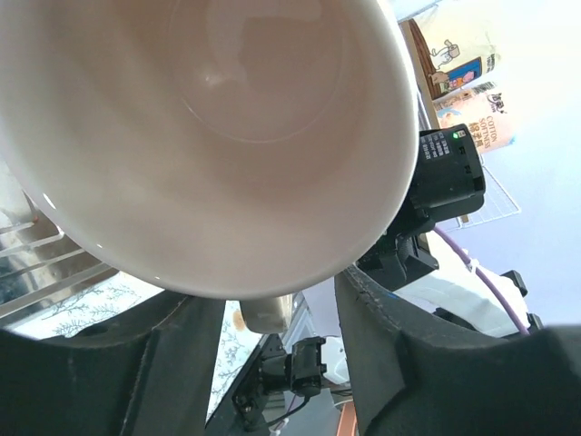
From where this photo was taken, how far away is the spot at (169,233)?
Roughly 0.103 m.
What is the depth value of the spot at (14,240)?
Roughly 0.356 m.
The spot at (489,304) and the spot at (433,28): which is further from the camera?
The spot at (433,28).
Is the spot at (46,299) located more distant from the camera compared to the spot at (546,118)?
Nope.
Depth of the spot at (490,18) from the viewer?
Roughly 0.467 m.
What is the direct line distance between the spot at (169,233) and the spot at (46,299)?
Roughly 0.344 m.
